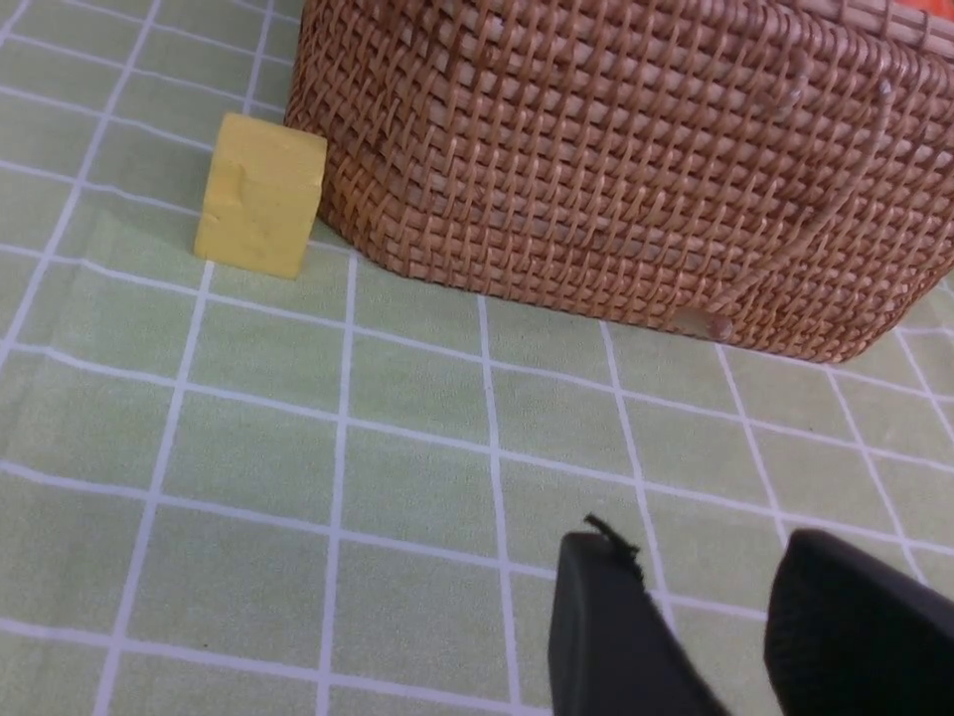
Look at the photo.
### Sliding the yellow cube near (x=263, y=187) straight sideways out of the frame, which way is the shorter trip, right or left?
left

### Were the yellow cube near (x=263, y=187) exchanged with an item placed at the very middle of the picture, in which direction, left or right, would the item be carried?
left

